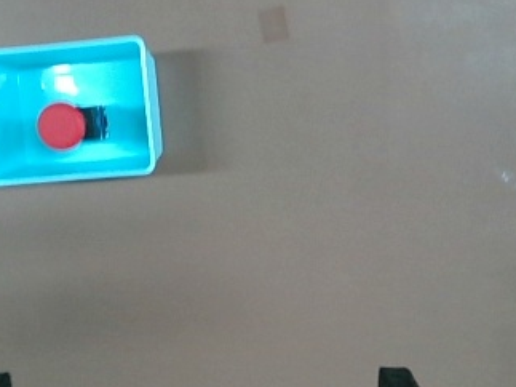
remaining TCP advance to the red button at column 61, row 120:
0.326 metres
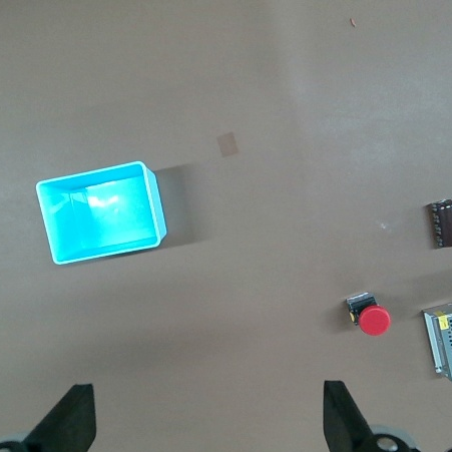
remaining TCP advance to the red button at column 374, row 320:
0.313 metres
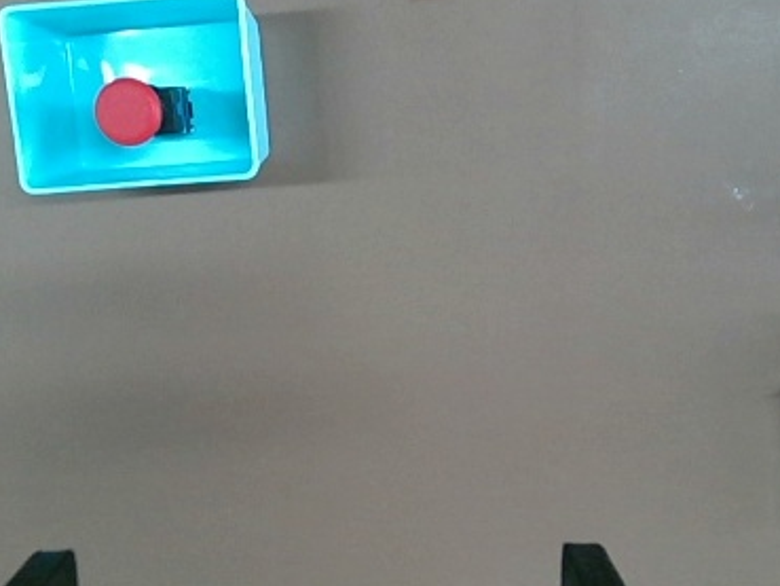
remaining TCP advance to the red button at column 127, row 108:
0.307 metres
